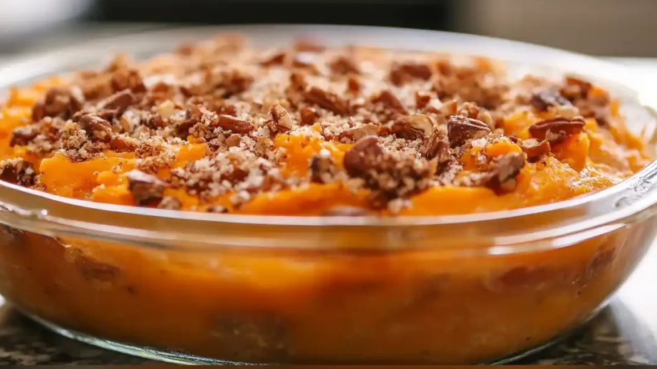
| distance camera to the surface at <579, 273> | 34.6 cm |
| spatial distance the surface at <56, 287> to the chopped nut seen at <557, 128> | 15.6 cm |
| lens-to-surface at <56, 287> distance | 35.3 cm |
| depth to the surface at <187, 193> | 34.9 cm |
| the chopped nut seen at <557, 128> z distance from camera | 37.7 cm |
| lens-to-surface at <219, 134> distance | 37.7 cm |
